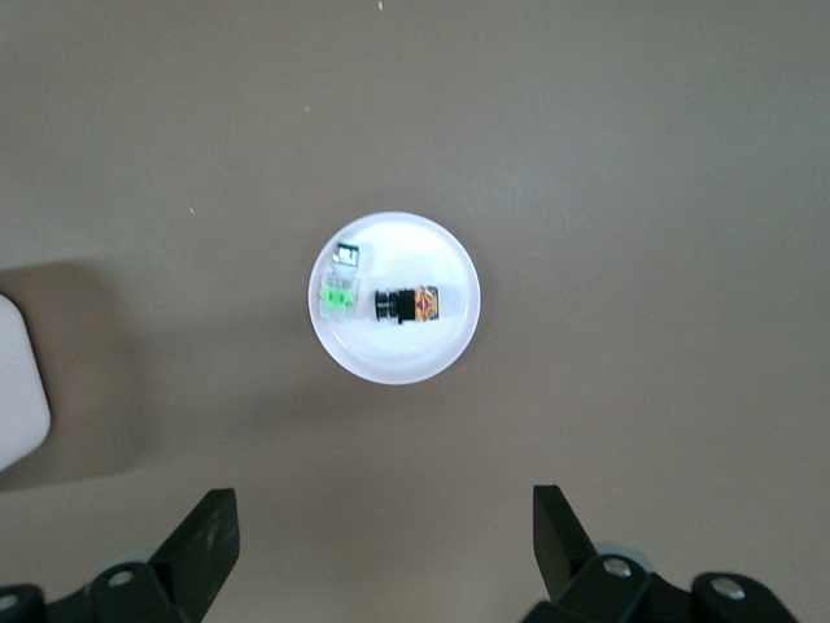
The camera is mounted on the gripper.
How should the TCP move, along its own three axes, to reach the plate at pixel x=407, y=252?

right: 0.3 centimetres / up: 8.1 centimetres / forward: 39.3 centimetres

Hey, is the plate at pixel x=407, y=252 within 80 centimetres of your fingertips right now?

yes

